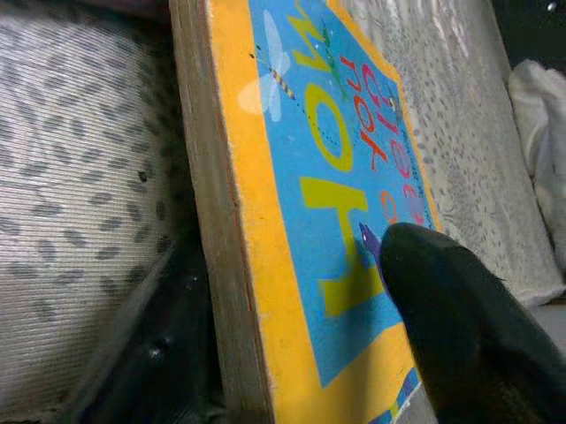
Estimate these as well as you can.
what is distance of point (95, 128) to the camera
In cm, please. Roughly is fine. around 9 cm
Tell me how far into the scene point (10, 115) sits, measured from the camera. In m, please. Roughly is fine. around 0.08 m
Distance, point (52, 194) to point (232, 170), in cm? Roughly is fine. around 4 cm
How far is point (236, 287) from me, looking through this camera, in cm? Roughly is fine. around 7 cm
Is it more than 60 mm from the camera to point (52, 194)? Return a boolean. true
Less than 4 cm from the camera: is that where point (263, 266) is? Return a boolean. false
